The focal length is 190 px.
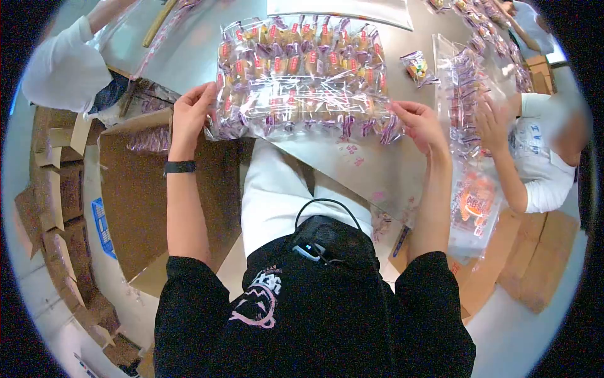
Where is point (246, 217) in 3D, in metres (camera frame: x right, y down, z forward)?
(-0.133, 0.079, 0.487)

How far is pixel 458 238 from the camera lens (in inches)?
16.80

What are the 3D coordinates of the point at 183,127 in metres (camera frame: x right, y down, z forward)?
(-0.192, -0.100, 0.274)

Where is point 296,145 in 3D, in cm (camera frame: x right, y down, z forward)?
(-0.3, -8.4, 38.6)

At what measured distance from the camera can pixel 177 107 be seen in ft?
0.893

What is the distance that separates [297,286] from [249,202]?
0.254 metres

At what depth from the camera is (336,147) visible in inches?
15.12

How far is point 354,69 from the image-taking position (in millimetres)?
294

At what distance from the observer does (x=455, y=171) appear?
0.390m

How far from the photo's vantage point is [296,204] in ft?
1.564

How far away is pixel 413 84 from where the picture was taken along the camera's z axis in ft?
1.183

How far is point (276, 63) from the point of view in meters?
0.289

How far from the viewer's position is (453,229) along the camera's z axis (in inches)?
16.44
